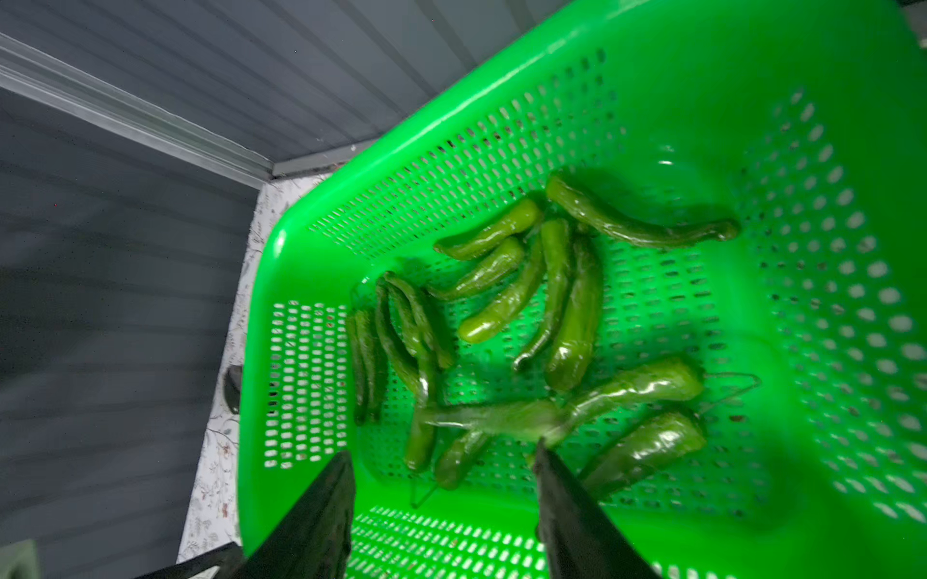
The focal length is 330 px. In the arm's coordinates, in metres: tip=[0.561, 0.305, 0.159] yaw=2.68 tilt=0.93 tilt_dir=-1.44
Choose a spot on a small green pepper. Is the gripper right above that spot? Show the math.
Small green pepper: at (484, 324)
Where the gripper would land: (450, 469)
Offset right in the picture: about -0.053 m, ignoring height (the point only appears right of the landing spot because of the viewpoint)
Offset up in the picture: about 0.059 m
Picture right, in the arm's axes = (cos(yaw), sin(yaw)) = (cos(2.68), sin(2.68)) = (-0.895, 0.445)
Picture up, in the arm's axes = (-sin(yaw), cos(yaw)) = (-0.445, -0.895)
Move = offset right * picture right + offset up * picture up = -0.053 * (-0.895, 0.445) + 0.059 * (-0.445, -0.895) = (0.021, -0.076) m
Target = tip + move = (0.561, 0.305) + (0.021, -0.076) = (0.582, 0.229) m
Length of the move = sqrt(0.021^2 + (-0.076)^2) = 0.079 m
Lined up (within 0.02 m)? 0.079 >= 0.02, so no
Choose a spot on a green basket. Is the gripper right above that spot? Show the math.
Green basket: at (751, 111)
Where the gripper would land: (450, 469)
Offset right in the picture: about 0.096 m
Offset up in the picture: about 0.130 m
Picture right, in the arm's axes = (cos(yaw), sin(yaw)) = (cos(2.68), sin(2.68)) = (-0.895, 0.445)
Picture up, in the arm's axes = (-sin(yaw), cos(yaw)) = (-0.445, -0.895)
Move = offset right * picture right + offset up * picture up = 0.096 * (-0.895, 0.445) + 0.130 * (-0.445, -0.895) = (-0.144, -0.074) m
Target = tip + move = (0.561, 0.305) + (-0.144, -0.074) = (0.417, 0.231) m
Length of the move = sqrt((-0.144)^2 + (-0.074)^2) = 0.162 m
Lined up (within 0.02 m)? 0.162 >= 0.02, so no
